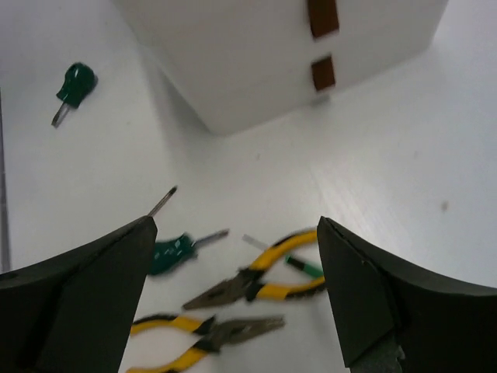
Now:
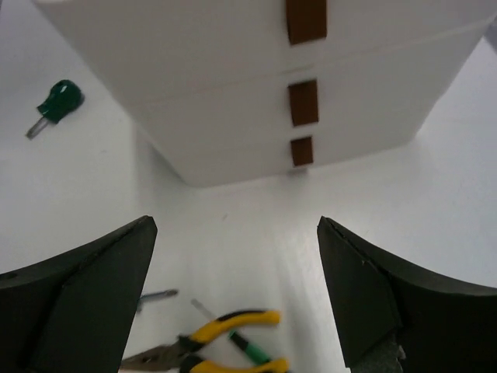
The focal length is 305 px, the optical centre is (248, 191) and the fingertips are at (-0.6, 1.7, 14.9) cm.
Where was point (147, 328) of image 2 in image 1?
[207, 268]
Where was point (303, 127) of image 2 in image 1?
[323, 40]
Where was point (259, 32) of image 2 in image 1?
out of view
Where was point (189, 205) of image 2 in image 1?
[220, 154]
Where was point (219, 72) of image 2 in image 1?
out of view
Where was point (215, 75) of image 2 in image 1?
out of view
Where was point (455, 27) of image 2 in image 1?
out of view
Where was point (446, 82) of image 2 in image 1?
out of view
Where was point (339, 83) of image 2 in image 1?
out of view
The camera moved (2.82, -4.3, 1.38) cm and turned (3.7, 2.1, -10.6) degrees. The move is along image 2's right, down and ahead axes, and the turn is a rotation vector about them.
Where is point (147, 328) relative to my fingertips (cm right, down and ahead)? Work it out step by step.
Same point in image 1: (207, 268)
Lens distortion: small
Without the rotation = (207, 268) rotated by (-3.7, -2.1, 10.6) degrees = (179, 280)
Shift in y = 280 - 328 = -48 px
Pixels from centre = 280 - 191 = 89 px
Depth = (focal length × move down - pixels from centre × move ahead) / shift = (305 × (-4.3) - 89 × 1.38) / (-48) = (-1311.5 - 122.82) / (-48) = -1434.32 / (-48) = 29.9 cm
Right of the camera ≈ -10.0 cm
Down from the camera ≈ 13.5 cm
Offset = (right, down, depth) - fingertips = (-10.0, 13.5, 29.9) - (-0.6, 1.7, 14.9) = (-9.4, 11.8, 15.0) cm
If I closed now, would that point be between the fingertips? no
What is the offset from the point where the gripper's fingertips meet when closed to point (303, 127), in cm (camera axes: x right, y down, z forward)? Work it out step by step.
Same point in image 1: (323, 40)
Lens distortion: small
Without the rotation = (323, 40) rotated by (-3.7, -2.1, 10.6) degrees = (333, 80)
Shift in y = 80 - 127 = -47 px
Pixels from centre = 80 - 191 = -111 px
Depth = (focal length × move down - pixels from centre × move ahead) / shift = (305 × (-4.3) - (-111) × 1.38) / (-47) = (-1311.5 - (-153.18)) / (-47) = -1158.32 / (-47) = 24.6 cm
Right of the camera = (x - centre x) × depth / focal length = (303 - 248) × 24.6 / 305 = 4.4 cm
Down from the camera = (y - centre y) × depth / focal length = (127 - 191) × 24.6 / 305 = -5.2 cm
Offset = (right, down, depth) - fingertips = (4.4, -5.2, 24.6) - (-0.6, 1.7, 14.9) = (5.0, -6.9, 9.7) cm
If I closed now, would that point be between the fingertips? no
